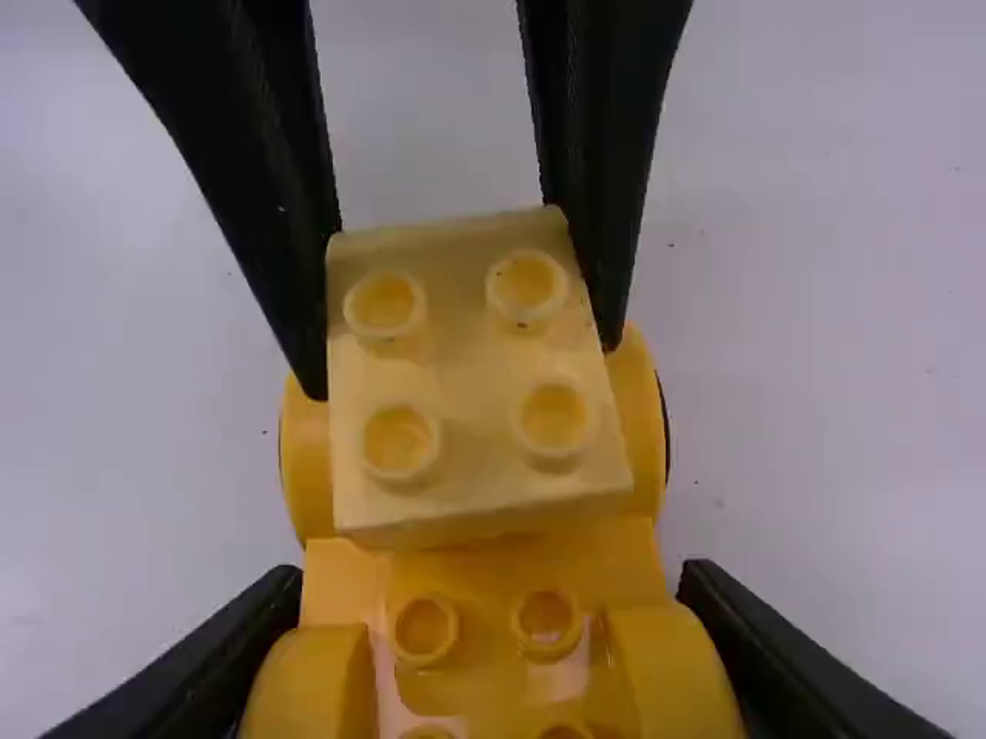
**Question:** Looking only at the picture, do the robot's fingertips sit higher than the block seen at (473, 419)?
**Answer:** No.

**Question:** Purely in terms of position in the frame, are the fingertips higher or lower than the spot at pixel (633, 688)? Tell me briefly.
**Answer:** The fingertips are higher in the frame.

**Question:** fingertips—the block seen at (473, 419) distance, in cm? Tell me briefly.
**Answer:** From the fingertips, the distance to the block seen at (473, 419) comes to 3.6cm.

